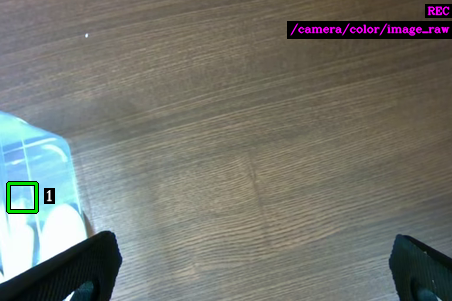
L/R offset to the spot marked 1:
Left 226mm.
